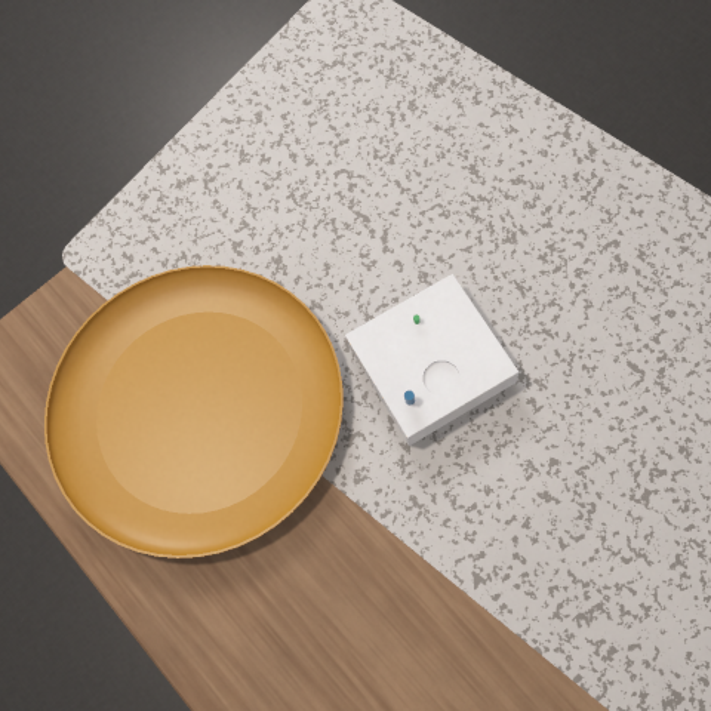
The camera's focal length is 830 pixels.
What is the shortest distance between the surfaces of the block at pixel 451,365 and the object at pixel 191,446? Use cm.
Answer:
1.2 centimetres
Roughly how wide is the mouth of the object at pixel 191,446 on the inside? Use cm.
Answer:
23.6 centimetres
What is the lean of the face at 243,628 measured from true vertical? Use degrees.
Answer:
90°
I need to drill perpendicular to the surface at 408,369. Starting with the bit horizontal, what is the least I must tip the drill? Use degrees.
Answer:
90°
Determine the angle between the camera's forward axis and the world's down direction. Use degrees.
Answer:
20°
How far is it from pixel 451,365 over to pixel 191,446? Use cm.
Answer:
21.8 centimetres
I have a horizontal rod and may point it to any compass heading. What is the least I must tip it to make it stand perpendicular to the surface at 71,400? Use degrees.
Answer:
71°
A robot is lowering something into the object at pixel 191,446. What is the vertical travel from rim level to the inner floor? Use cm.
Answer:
1.7 centimetres
